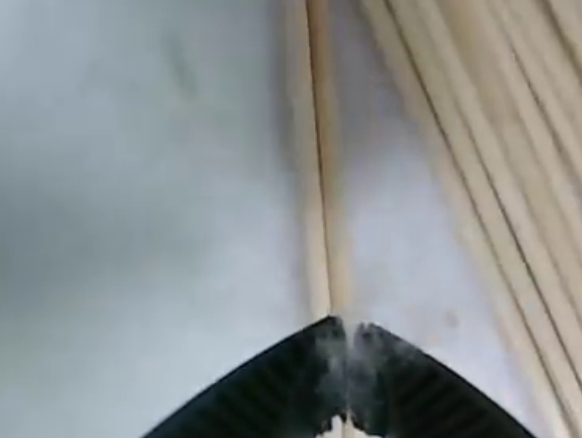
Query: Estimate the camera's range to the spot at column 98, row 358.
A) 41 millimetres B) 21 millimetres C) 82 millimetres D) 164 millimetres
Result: D) 164 millimetres
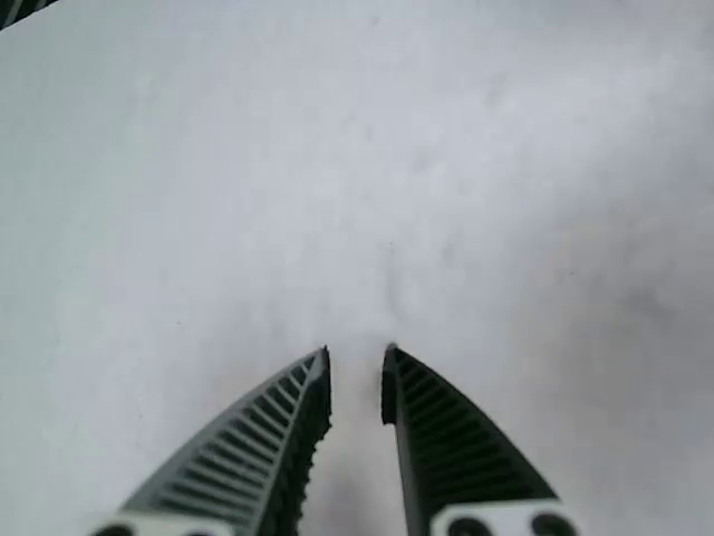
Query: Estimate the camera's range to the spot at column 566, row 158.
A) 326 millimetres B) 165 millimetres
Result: B) 165 millimetres
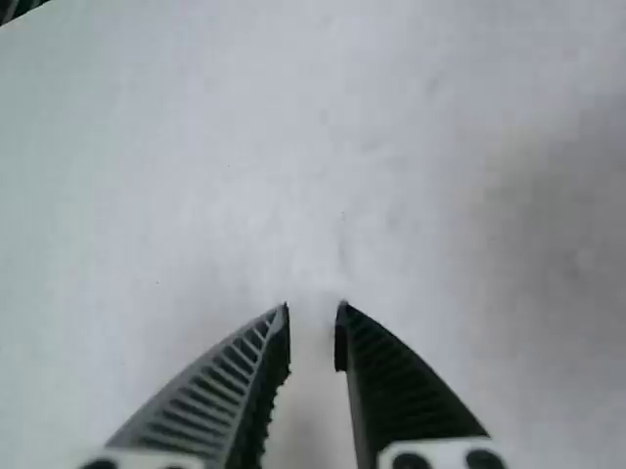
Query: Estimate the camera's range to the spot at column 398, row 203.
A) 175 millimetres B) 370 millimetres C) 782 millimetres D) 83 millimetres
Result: A) 175 millimetres
